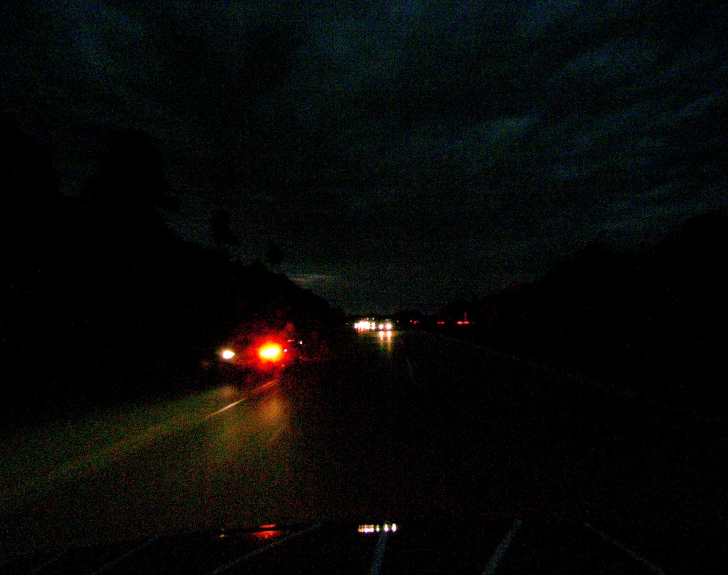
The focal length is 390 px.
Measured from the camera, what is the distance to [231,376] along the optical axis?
40.9ft

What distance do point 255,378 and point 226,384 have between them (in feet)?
4.01

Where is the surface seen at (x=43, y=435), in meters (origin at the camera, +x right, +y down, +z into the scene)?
(-5.22, 2.42, 6.53)

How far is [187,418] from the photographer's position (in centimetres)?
723

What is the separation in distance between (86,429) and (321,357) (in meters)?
12.2

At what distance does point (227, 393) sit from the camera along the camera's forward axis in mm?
9743

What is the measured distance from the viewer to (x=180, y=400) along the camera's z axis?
9.02 metres

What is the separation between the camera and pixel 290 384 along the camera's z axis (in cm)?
1079

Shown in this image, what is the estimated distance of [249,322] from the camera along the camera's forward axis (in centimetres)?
6241

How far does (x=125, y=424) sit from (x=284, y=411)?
270 cm

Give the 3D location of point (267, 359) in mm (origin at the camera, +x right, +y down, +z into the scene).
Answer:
(-2885, 2217, 11947)

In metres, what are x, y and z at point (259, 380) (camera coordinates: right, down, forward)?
(-3.11, 2.83, 11.87)

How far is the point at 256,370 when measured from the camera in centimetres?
1187

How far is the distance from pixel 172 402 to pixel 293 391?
2.67m

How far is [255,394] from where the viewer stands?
937cm

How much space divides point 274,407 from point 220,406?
121 cm

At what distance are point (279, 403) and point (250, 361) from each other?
12.8 ft

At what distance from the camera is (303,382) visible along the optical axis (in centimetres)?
1103
